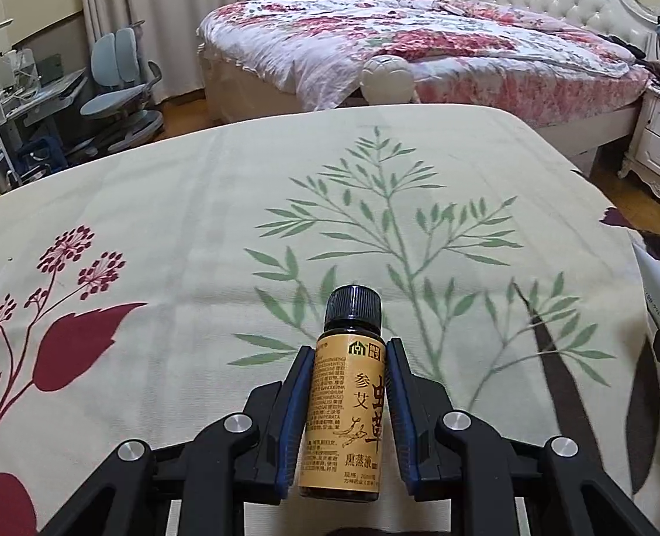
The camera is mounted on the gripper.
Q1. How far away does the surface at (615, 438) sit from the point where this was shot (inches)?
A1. The camera is 4.2 inches from the surface at (615, 438).

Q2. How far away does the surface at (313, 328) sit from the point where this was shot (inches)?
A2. The camera is 6.4 inches from the surface at (313, 328).

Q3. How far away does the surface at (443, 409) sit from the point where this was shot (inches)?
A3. The camera is 3.2 inches from the surface at (443, 409).

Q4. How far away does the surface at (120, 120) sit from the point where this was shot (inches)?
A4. The camera is 76.7 inches from the surface at (120, 120).

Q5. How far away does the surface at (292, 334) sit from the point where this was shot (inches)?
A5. The camera is 6.4 inches from the surface at (292, 334).

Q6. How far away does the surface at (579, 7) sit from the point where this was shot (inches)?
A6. The camera is 52.3 inches from the surface at (579, 7).

